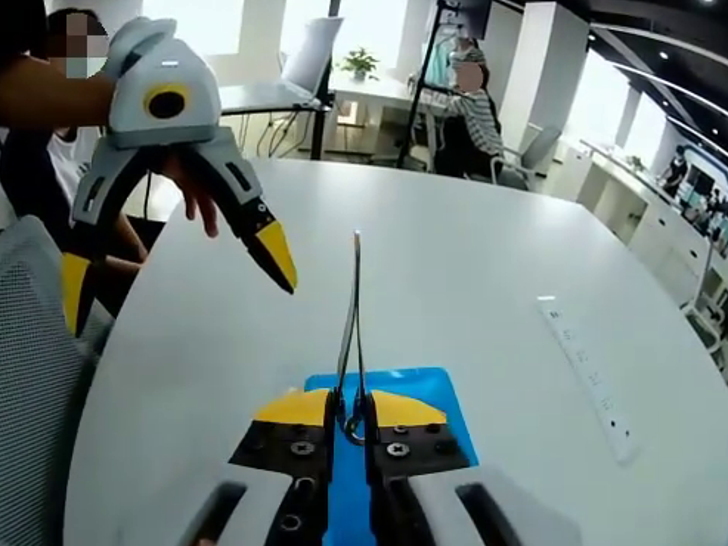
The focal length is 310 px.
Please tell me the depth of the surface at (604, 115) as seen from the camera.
~335.0 centimeters
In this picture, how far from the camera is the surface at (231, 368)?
~27.3 centimeters
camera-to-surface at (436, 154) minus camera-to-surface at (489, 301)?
~182.5 centimeters
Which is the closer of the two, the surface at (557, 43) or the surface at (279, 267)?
the surface at (279, 267)
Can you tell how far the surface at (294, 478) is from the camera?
~5.8 centimeters
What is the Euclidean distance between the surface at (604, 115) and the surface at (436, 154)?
~375.3 centimeters
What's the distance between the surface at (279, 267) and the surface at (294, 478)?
~15.8 centimeters
